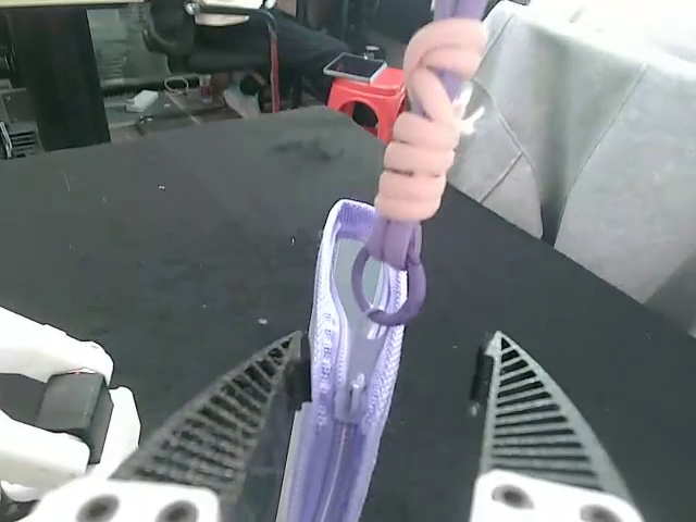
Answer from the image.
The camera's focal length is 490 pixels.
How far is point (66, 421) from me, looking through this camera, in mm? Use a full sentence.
From the viewpoint of this photo, point (66, 421) is 215 mm away.
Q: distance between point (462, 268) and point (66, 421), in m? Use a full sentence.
Taking depth into account, point (462, 268) and point (66, 421) are 0.375 m apart.
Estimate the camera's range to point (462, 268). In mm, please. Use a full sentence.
Relative to the camera, point (462, 268) sits at a depth of 496 mm.
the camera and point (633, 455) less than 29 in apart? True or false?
True.
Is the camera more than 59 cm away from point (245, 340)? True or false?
False.
